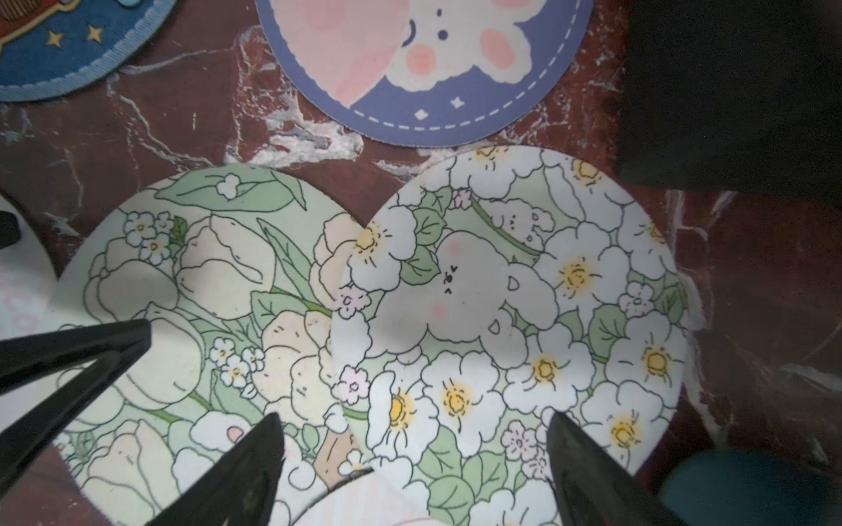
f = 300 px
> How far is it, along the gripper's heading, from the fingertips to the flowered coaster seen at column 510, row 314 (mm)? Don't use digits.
Sixty-one millimetres
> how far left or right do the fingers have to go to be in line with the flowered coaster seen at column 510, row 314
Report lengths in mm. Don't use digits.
Right: forty-eight millimetres
